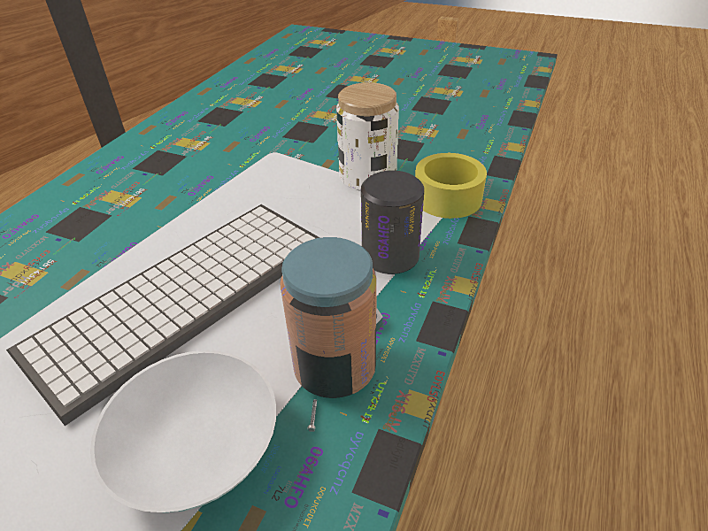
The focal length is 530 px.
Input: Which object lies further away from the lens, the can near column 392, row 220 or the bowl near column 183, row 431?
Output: the can
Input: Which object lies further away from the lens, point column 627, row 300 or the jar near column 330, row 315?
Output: point column 627, row 300
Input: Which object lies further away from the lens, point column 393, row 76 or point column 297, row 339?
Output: point column 393, row 76
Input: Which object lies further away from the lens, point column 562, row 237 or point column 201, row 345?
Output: point column 562, row 237
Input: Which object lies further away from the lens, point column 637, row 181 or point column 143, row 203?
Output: point column 637, row 181
